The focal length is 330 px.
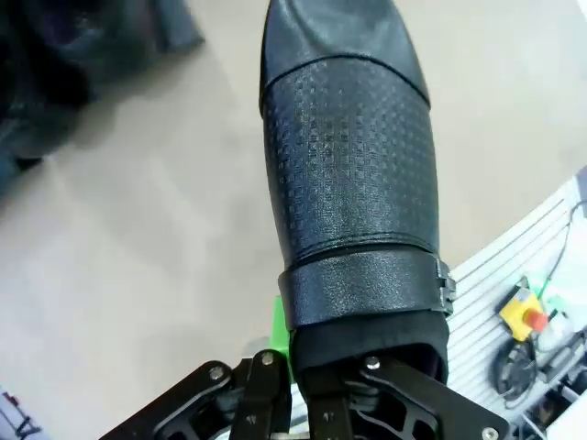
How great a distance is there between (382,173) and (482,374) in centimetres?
69.3

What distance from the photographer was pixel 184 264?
339mm

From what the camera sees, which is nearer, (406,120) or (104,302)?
(406,120)

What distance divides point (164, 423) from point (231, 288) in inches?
10.57

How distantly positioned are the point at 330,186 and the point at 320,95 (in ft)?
0.112

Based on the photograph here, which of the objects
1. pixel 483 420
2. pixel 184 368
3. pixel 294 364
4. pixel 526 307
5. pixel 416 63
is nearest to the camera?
pixel 483 420

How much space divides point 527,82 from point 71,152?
580 millimetres

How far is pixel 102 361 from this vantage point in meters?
0.346

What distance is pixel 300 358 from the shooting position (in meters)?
0.105

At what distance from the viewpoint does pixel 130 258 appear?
330 mm

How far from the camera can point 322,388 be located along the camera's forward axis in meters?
0.093

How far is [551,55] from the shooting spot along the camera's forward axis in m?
0.349

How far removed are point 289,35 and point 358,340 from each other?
117 mm

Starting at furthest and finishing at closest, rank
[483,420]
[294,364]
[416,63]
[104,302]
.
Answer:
[104,302], [416,63], [294,364], [483,420]

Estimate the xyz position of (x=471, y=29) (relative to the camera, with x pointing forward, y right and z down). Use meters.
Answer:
(0.329, 0.223, -0.249)

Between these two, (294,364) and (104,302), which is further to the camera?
(104,302)

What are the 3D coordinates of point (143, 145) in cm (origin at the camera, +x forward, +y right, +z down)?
(31.1, -15.6, -8.3)

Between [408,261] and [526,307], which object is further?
[526,307]

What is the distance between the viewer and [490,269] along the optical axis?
545 mm

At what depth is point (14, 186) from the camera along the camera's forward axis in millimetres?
295

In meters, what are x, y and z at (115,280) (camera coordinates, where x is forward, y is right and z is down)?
(0.332, -0.201, 0.060)

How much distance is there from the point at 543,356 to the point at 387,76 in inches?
32.34

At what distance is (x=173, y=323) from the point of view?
13.73 inches
